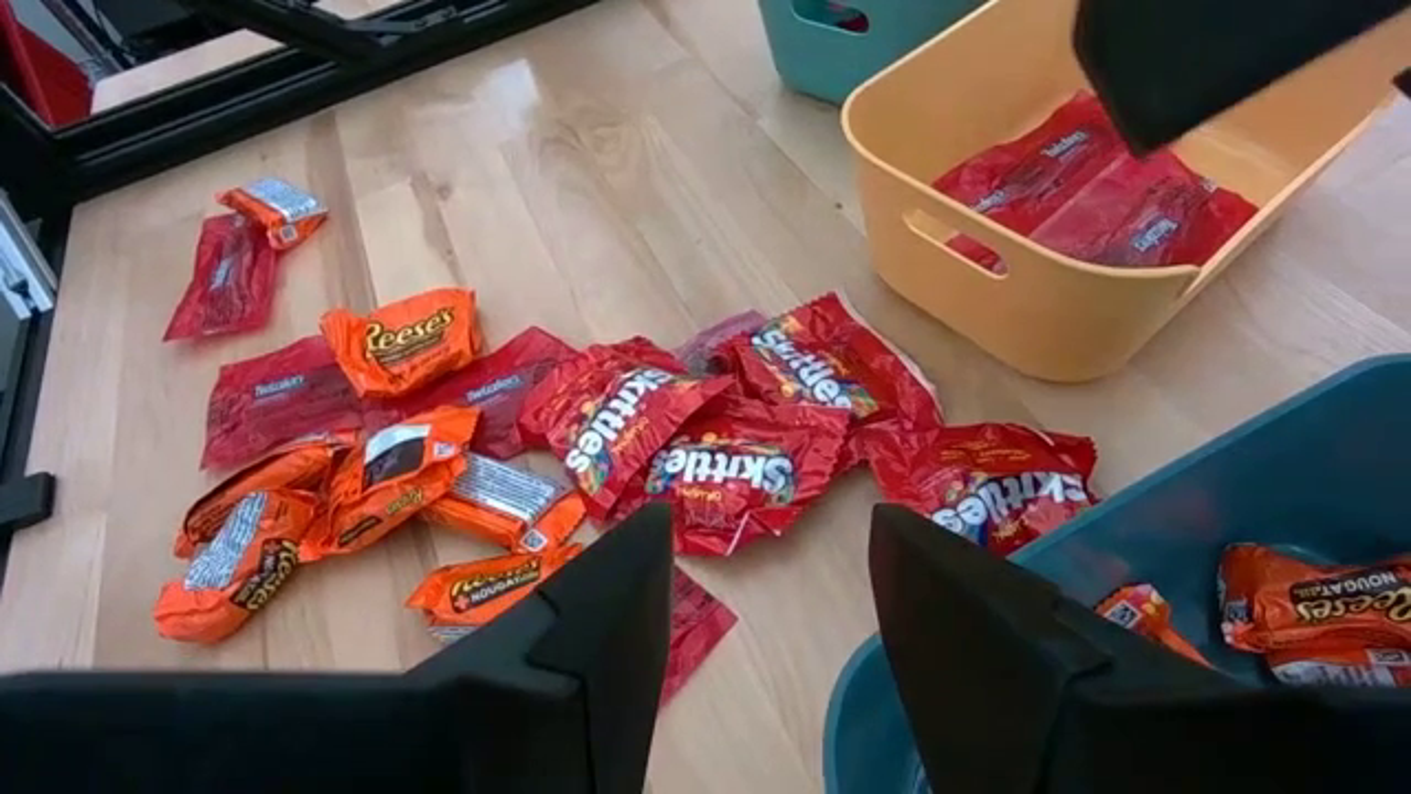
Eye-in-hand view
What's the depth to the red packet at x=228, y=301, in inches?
around 16 inches
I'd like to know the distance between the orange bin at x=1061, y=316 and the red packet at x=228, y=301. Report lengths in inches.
around 16 inches
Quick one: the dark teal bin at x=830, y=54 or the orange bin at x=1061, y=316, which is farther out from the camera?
the dark teal bin
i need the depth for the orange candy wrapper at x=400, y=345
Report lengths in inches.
around 13 inches
